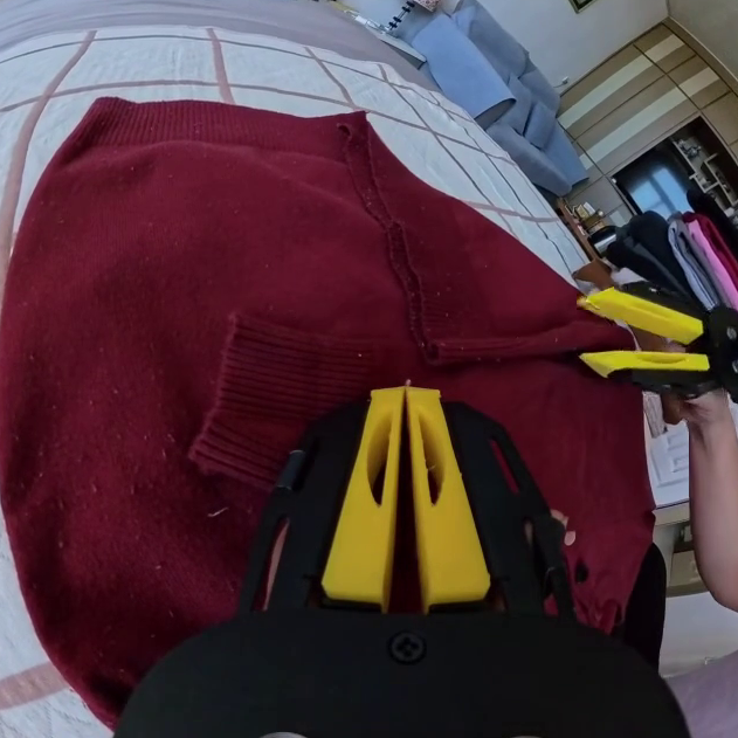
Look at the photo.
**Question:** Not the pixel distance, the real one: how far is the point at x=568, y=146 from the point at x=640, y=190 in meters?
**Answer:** Around 0.96m.

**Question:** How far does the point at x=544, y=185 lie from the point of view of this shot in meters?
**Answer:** I'd say 2.54m.

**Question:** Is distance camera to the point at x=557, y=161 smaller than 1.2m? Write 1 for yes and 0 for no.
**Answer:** 0

